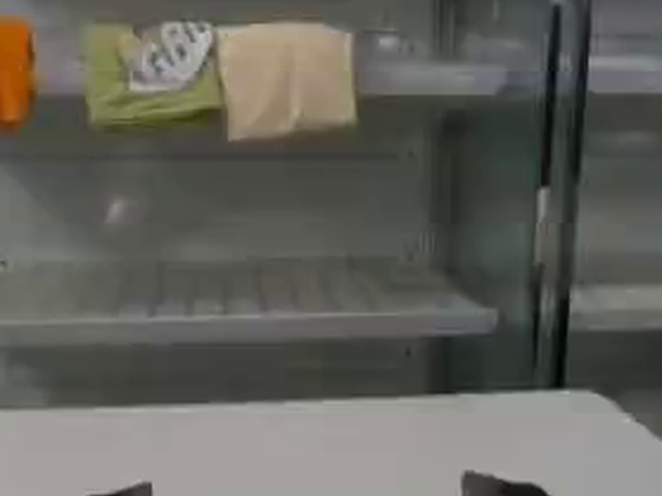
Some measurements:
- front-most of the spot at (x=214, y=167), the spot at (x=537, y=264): the spot at (x=537, y=264)
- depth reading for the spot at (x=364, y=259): 158.4 cm
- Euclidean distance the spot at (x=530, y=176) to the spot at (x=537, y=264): 12.5 cm
